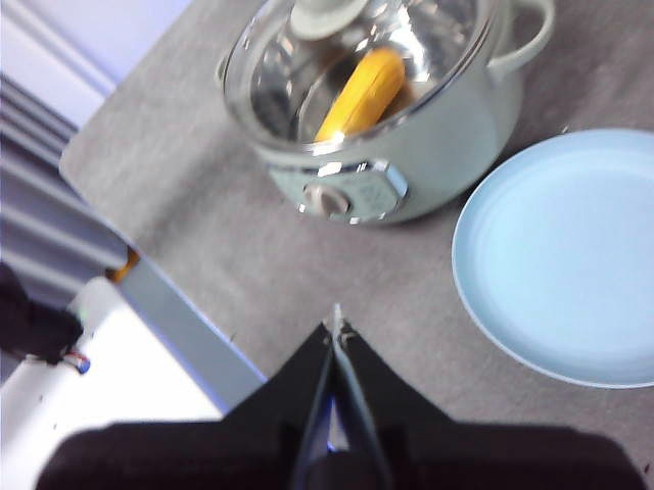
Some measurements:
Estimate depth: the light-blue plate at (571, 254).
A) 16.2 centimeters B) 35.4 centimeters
B
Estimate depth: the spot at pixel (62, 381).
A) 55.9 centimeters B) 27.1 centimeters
A
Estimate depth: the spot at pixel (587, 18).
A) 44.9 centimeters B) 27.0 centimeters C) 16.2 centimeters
A
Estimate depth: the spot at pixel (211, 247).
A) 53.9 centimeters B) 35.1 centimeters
A
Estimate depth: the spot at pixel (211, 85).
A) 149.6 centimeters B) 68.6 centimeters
B
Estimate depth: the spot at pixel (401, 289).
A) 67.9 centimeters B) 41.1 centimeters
B
